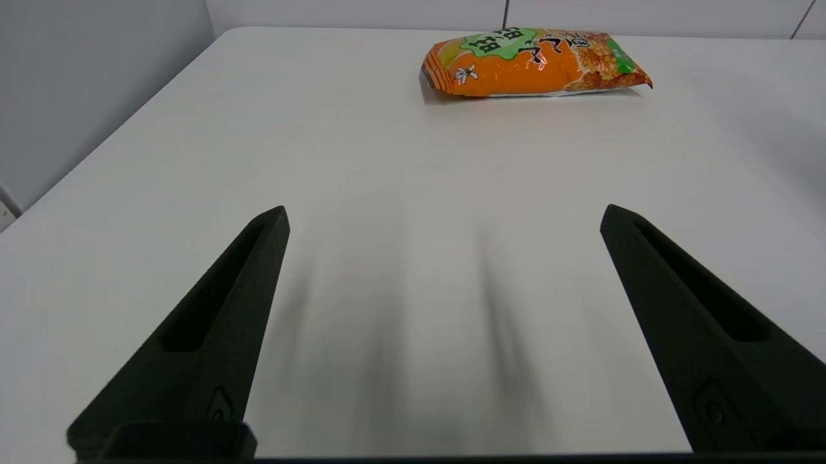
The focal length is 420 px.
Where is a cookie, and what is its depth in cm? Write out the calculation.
Position in the image: (532, 61)
Endpoints: (422, 67), (628, 54)
Apparent span = sqrt((628 - 422)^2 + (67 - 54)^2) = 206 px
Physical span: about 20.7 cm
Depth = focal length * physical span / apparent span = 420 * 20.7 / 206 = 42.2 cm
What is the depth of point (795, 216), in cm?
28.7
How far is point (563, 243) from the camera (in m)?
0.26
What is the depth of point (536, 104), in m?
0.41
